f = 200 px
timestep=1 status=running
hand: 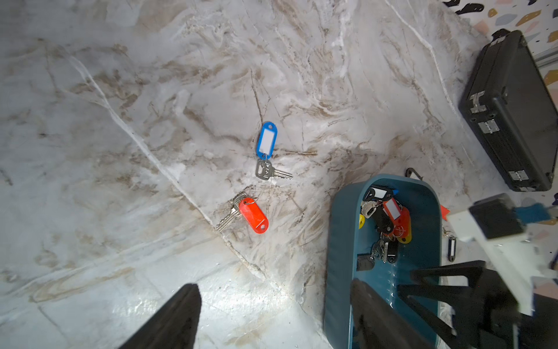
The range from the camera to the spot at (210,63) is 0.23 meters.
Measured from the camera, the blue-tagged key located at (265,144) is 0.25 meters away.
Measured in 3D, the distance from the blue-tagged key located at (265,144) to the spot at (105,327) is 0.24 meters.
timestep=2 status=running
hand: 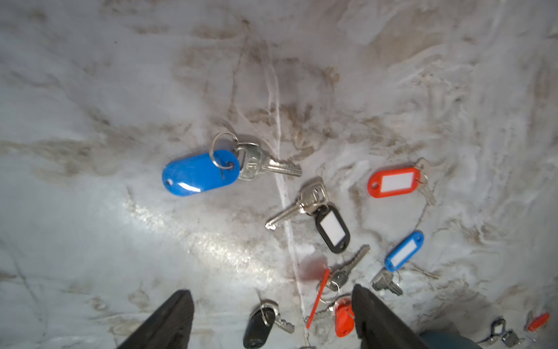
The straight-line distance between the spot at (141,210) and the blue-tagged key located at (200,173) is 0.05 meters.
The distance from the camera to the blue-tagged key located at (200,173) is 0.12 meters.
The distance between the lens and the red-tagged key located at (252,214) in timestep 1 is 0.24 meters.
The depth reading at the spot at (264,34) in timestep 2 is 0.12 meters.
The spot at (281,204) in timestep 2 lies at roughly 0.15 meters from the camera.
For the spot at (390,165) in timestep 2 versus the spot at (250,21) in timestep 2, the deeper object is the spot at (390,165) in timestep 2.
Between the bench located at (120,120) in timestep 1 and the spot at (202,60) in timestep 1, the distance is 0.11 meters.
